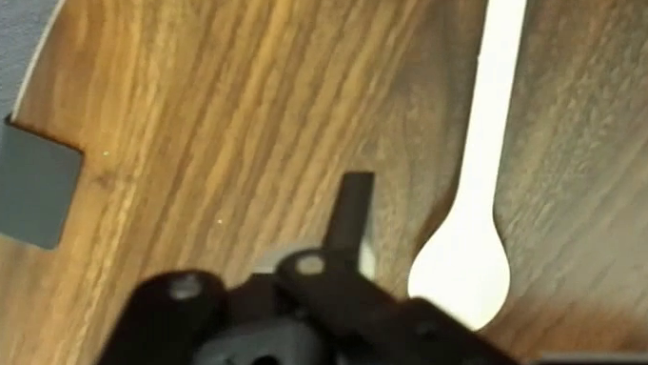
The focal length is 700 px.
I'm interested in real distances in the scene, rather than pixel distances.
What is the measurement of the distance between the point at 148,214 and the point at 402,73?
0.365ft

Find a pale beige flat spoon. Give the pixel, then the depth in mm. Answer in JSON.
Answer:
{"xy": [484, 131], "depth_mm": 227}

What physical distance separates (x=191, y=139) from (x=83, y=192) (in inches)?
1.94

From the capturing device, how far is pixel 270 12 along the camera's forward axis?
0.706ft

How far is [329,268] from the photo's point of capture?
11.8cm

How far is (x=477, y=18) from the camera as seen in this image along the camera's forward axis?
205mm

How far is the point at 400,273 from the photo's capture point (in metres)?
0.27

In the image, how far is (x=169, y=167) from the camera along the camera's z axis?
0.839 ft

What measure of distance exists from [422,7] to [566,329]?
14.9cm

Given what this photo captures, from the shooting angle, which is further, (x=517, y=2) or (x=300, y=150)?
(x=300, y=150)

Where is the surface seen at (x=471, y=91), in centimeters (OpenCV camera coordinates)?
(4.8, -2.9, 22.0)

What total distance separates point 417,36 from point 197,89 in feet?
0.24

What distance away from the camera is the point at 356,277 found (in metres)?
0.12

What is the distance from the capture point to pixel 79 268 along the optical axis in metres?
0.29

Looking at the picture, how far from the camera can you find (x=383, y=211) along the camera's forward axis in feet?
0.83

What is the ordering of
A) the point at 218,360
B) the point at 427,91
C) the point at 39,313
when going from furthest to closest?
1. the point at 39,313
2. the point at 427,91
3. the point at 218,360

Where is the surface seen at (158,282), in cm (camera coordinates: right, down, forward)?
(-2.5, 1.5, 11.4)

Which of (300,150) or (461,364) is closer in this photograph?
(461,364)
